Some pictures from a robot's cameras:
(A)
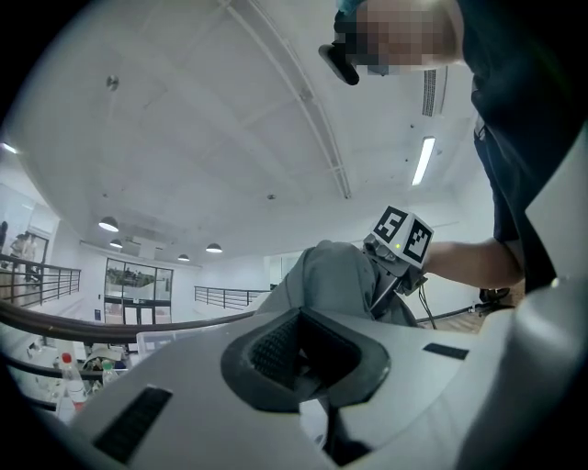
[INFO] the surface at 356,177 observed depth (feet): 10.3
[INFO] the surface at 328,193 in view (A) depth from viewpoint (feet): 12.9
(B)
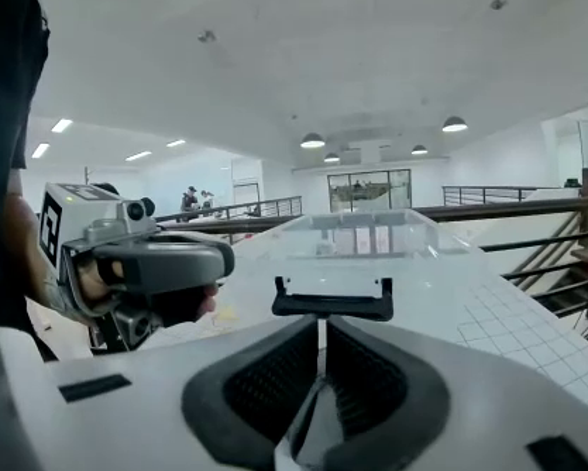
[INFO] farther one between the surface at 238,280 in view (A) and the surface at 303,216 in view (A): surface at 238,280 in view (A)
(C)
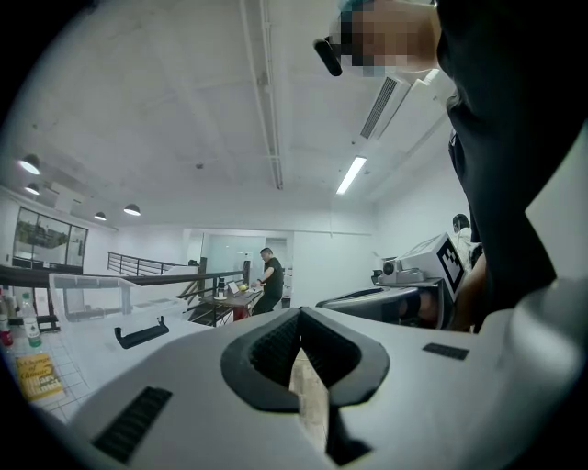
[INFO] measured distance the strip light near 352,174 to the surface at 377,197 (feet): 6.6
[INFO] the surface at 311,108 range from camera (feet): 5.6
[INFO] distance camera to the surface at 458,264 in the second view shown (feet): 0.8
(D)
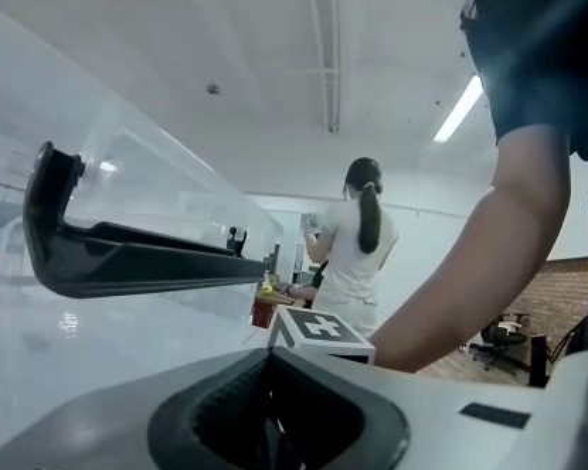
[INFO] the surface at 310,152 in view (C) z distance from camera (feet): 8.9
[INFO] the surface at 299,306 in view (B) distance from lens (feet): 0.9
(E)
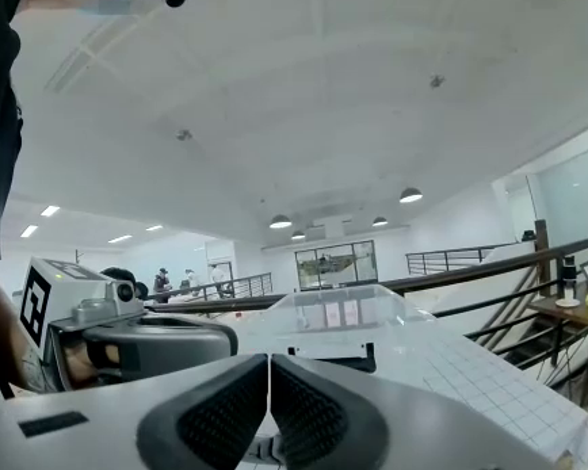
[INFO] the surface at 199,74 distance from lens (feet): 6.5
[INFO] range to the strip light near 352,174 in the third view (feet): 7.8
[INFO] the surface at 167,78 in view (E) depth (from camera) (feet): 6.1
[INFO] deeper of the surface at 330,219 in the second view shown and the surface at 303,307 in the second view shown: surface at 330,219 in the second view shown
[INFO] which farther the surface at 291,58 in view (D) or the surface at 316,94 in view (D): surface at 316,94 in view (D)
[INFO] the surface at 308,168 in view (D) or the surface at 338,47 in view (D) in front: surface at 338,47 in view (D)
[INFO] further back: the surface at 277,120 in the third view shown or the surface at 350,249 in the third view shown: surface at 350,249 in the third view shown
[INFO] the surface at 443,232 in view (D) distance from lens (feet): 11.0
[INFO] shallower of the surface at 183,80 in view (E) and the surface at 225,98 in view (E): surface at 183,80 in view (E)
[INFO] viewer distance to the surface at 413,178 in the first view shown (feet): 6.9
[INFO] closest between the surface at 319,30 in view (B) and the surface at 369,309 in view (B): surface at 369,309 in view (B)
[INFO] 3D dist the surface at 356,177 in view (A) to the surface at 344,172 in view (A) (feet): 1.8
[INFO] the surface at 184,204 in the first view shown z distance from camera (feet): 11.8
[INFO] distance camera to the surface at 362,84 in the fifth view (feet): 8.7
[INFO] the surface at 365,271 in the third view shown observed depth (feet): 12.3
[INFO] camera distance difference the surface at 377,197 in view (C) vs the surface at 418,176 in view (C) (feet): 4.8
